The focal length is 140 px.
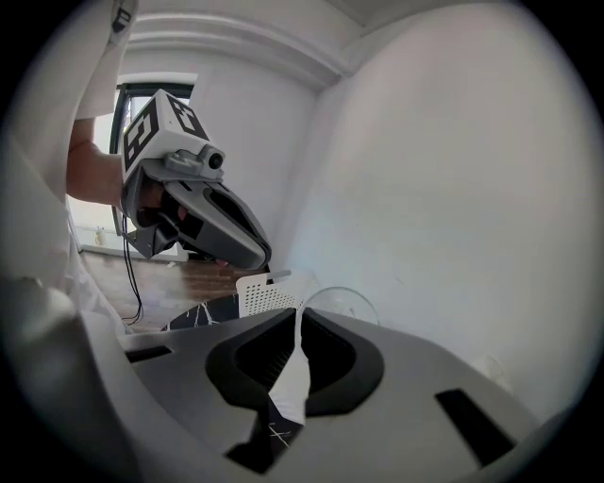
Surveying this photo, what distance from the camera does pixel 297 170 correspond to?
1.209 m

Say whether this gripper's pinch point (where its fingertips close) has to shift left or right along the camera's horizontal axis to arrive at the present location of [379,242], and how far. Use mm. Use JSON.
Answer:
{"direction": "right", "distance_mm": 303}

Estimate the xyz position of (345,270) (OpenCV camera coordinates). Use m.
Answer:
(0.201, 0.143, 0.650)

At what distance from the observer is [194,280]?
1.238 meters

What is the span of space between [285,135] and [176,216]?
1.401 m

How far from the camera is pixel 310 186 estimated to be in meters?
1.003

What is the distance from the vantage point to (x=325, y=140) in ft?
2.883

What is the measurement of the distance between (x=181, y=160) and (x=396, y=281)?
0.592m

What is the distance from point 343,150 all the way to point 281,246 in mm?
959

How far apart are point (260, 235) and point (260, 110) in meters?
1.392

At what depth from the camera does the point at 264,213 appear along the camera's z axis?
1451mm

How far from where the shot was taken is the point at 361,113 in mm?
593

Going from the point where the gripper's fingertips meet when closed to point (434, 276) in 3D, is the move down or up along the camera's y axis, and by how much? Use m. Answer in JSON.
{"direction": "down", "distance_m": 0.058}

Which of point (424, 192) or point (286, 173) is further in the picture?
point (286, 173)

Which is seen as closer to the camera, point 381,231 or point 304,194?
point 381,231

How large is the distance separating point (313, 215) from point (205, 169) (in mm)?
831

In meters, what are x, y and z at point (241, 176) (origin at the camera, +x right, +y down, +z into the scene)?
(-0.566, -0.577, 1.179)

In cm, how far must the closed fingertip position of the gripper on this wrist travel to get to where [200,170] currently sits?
15.4

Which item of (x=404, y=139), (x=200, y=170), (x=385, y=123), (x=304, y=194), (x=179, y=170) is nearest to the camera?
(x=179, y=170)

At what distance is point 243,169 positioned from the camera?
3.777ft

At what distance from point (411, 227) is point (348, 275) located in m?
0.336

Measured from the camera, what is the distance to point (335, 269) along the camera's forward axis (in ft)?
2.329

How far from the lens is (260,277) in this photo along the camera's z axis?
37.0 cm

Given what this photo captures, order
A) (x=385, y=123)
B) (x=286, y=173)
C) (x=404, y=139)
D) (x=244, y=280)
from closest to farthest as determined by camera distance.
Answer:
(x=244, y=280) < (x=404, y=139) < (x=385, y=123) < (x=286, y=173)

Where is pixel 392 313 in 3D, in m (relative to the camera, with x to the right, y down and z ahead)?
(0.318, 0.264, 0.429)

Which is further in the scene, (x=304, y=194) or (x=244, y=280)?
(x=304, y=194)

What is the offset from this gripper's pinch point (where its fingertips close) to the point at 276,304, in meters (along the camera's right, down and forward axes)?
(-0.086, 0.168, 0.354)
